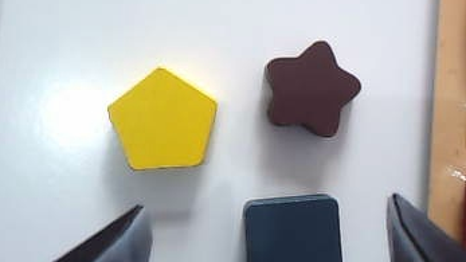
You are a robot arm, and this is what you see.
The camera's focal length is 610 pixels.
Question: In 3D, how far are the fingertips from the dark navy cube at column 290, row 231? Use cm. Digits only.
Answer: 7.3

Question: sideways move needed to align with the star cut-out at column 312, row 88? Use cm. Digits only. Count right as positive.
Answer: 1.2

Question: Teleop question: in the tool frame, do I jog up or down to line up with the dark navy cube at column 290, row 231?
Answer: down

